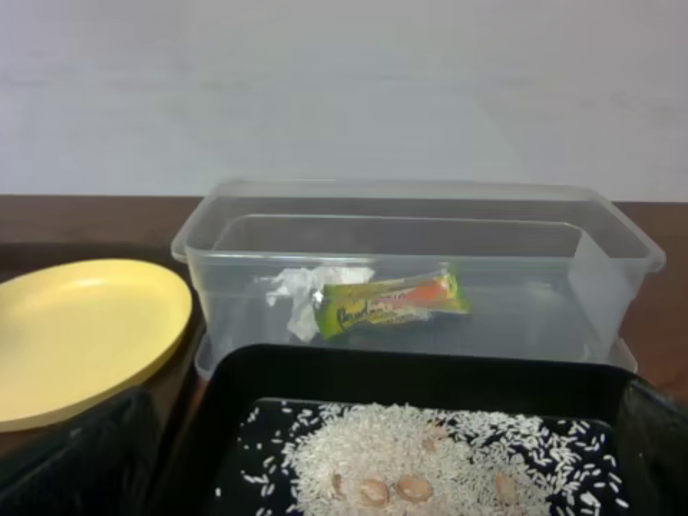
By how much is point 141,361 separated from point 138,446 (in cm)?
28.1

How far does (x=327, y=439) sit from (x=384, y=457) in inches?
1.48

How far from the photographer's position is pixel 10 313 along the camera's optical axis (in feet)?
1.31

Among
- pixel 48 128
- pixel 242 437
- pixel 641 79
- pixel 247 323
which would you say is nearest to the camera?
pixel 242 437

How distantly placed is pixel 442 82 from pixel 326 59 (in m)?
0.14

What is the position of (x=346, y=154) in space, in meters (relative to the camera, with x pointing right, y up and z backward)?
(0.004, 0.131, -0.589)

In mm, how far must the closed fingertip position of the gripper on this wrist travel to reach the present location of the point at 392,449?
205

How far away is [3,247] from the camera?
0.50 meters

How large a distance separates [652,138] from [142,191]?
661mm

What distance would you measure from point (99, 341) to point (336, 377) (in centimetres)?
19.5

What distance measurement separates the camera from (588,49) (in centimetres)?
50.6

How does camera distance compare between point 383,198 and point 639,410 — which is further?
point 383,198

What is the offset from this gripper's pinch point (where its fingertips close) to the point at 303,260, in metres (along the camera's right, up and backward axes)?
(-0.031, 0.033, -0.194)

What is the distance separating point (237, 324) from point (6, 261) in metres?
0.30

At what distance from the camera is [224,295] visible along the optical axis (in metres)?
0.31

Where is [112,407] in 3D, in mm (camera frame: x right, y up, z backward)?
(-41, -27, -86)

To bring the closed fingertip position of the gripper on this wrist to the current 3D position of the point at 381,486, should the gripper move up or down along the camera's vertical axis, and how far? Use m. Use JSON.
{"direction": "down", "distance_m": 0.093}

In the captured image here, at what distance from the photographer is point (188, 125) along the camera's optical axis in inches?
22.86

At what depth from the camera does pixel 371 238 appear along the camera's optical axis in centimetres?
41.0

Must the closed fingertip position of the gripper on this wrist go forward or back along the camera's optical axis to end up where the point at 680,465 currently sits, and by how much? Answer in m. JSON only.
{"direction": "back", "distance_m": 0.028}

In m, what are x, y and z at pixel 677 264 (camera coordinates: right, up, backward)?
(0.352, -0.007, -0.465)

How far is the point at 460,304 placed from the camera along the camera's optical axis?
0.31 metres

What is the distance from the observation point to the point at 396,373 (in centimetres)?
30.3

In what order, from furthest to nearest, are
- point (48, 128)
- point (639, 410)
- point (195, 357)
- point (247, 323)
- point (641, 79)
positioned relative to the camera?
1. point (48, 128)
2. point (641, 79)
3. point (195, 357)
4. point (247, 323)
5. point (639, 410)

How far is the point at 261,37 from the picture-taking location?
1.713ft

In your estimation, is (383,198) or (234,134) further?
(234,134)
